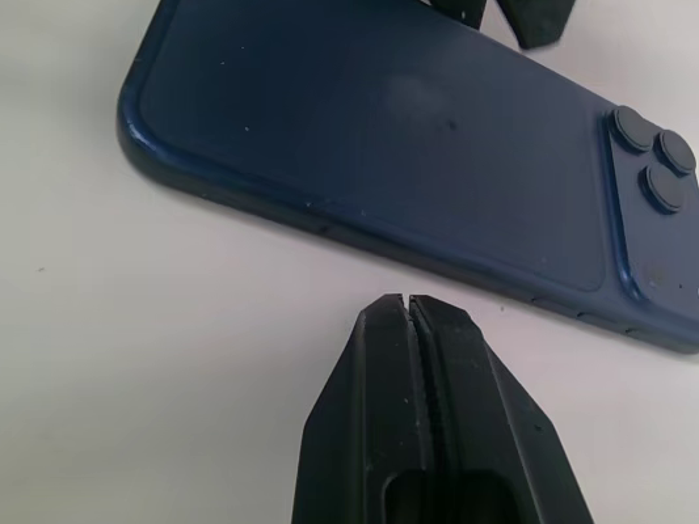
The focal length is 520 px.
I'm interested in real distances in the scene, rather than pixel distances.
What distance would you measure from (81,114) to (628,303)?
0.462 ft

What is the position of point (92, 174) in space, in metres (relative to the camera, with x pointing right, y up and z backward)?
(-0.051, 0.017, -0.104)

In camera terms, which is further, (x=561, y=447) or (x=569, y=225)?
(x=569, y=225)

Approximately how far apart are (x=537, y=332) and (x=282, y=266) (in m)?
0.069

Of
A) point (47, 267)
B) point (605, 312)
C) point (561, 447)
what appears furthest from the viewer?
point (605, 312)

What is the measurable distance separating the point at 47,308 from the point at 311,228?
0.171 feet

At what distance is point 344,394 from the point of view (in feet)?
0.216

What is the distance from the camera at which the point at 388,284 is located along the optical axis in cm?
11.6

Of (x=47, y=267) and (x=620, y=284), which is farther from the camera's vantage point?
(x=620, y=284)

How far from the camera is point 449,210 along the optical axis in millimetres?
121

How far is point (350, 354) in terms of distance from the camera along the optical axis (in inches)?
2.88

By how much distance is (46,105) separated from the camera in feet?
0.348

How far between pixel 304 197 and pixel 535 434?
2.53 inches

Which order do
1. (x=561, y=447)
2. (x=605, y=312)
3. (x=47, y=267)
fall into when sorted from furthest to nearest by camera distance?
(x=605, y=312) → (x=47, y=267) → (x=561, y=447)

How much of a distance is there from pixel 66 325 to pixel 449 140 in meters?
0.095

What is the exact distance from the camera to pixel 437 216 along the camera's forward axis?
11.8 centimetres

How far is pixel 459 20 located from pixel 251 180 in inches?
3.70

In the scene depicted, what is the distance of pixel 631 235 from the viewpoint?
14.8cm

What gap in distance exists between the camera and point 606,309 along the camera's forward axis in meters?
0.135

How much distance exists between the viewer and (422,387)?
2.61 inches

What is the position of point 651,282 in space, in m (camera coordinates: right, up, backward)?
(0.084, -0.006, -0.143)

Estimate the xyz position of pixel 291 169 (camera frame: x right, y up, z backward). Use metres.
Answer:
(-0.012, 0.019, -0.106)

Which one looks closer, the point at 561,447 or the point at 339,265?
the point at 561,447
